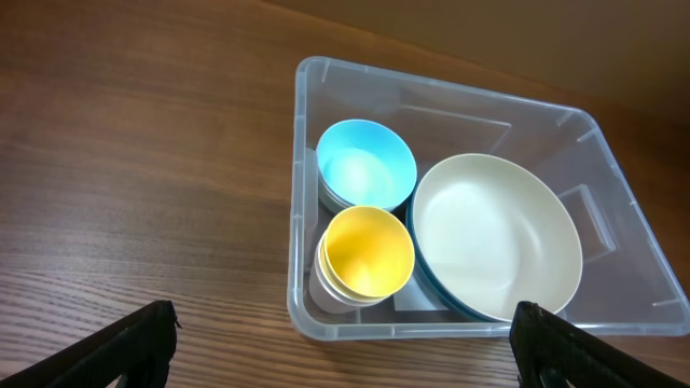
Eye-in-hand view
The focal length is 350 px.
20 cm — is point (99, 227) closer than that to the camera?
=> No
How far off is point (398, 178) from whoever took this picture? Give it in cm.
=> About 42.6 cm
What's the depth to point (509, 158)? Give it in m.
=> About 0.525 m
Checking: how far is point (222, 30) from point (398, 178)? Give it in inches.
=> About 14.1 in
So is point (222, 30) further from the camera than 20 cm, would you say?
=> Yes
